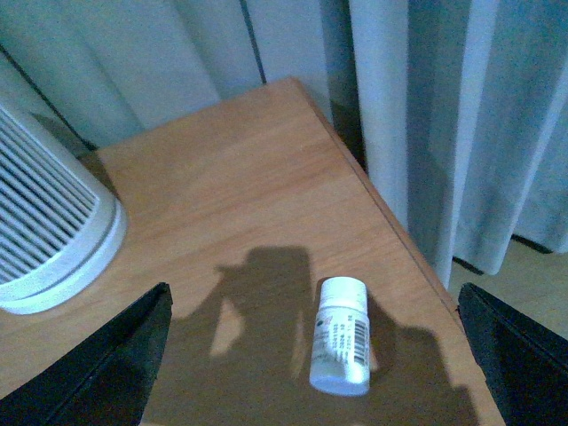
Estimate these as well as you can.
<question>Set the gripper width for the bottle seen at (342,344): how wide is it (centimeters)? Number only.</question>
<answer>2.9</answer>
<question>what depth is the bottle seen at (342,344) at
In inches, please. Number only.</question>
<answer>6.9</answer>
